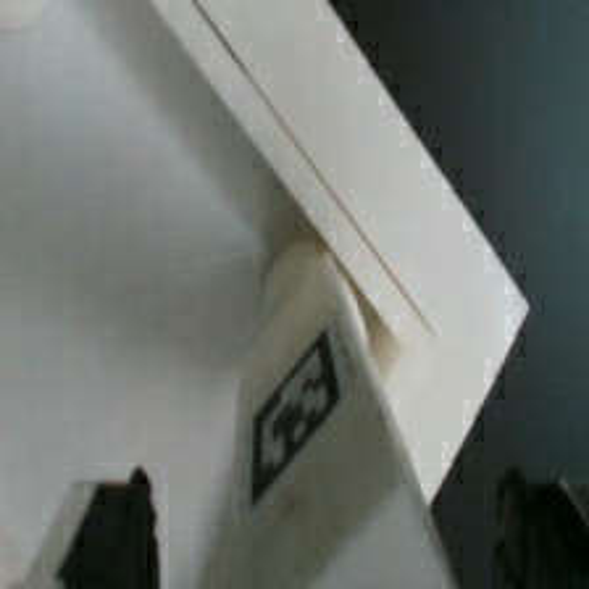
Taking depth into account, the point at (264, 69) and the large white panel located at (132, 290) are 6.7 centimetres apart.
Depth-wise, of the large white panel located at (132, 290) and the leg located at (322, 395), the nearer is the leg.
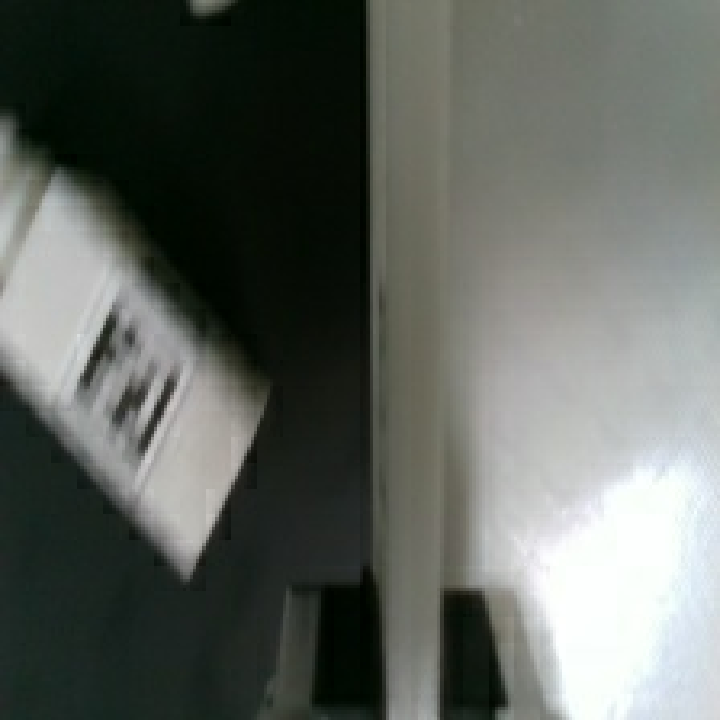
Taking depth into account, the point at (175, 583) and the point at (200, 448) are 3.9 centimetres apart.
